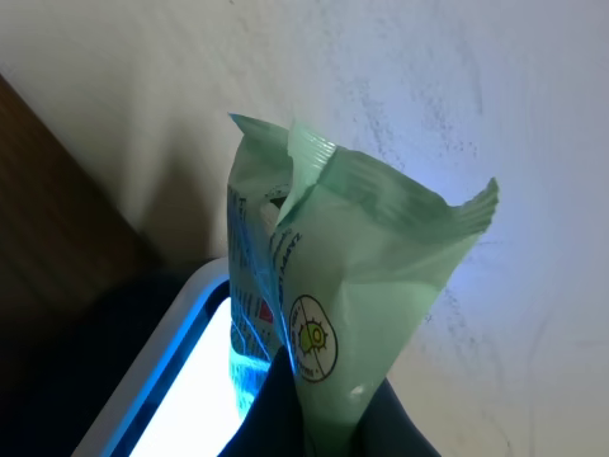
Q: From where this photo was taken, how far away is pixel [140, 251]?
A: 23.2 cm
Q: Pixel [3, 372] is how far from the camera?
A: 16.0 cm
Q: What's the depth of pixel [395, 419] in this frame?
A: 6.1 cm
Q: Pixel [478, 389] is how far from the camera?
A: 27.0 cm
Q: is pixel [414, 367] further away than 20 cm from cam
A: yes
